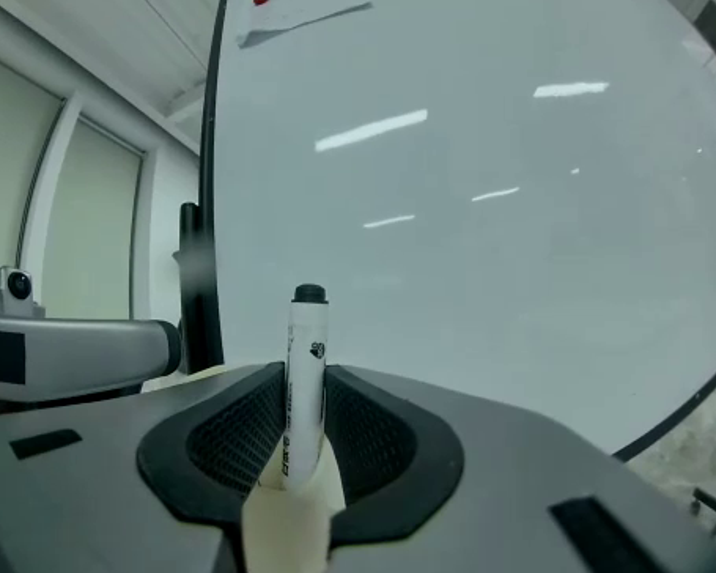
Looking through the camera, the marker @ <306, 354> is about 10 cm away.
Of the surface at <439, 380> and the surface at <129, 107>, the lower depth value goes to the surface at <439, 380>.
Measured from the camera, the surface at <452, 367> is 17 cm away.
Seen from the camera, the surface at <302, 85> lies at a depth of 19 cm.
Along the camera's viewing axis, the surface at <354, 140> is 18 cm out.
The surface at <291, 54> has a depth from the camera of 19 cm.
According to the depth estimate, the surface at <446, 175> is 17 cm from the camera.
